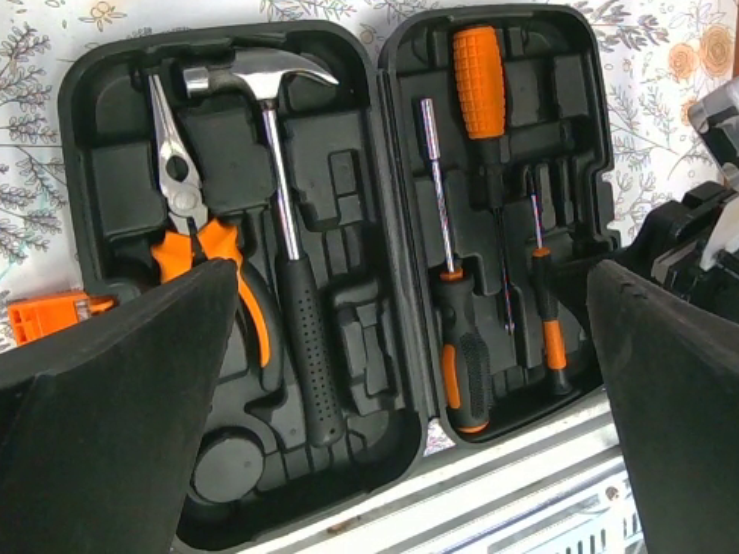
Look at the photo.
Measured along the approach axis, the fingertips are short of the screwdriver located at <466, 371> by 6 centimetres.
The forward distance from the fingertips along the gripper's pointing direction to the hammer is 15 centimetres.
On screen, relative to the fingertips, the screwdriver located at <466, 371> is lower.
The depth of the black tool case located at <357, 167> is 31 centimetres.
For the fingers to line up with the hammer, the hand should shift 8 centimetres to the left.
